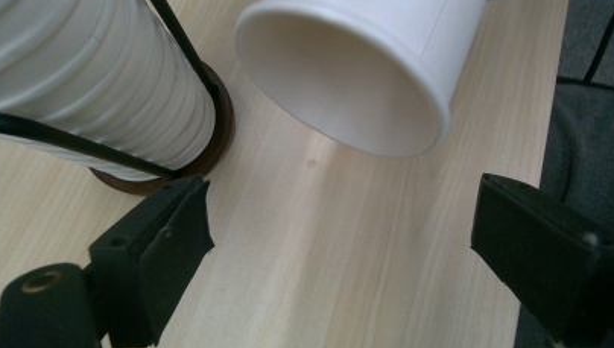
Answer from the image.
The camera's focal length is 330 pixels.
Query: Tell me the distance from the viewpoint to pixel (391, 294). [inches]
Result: 8.1 inches
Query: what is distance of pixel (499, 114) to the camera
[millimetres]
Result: 234 millimetres
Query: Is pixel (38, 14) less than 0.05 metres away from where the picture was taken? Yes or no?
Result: no
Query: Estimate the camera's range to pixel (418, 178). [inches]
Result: 8.8 inches
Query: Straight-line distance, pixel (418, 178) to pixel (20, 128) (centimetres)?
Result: 20.7 centimetres
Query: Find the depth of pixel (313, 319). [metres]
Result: 0.204 metres
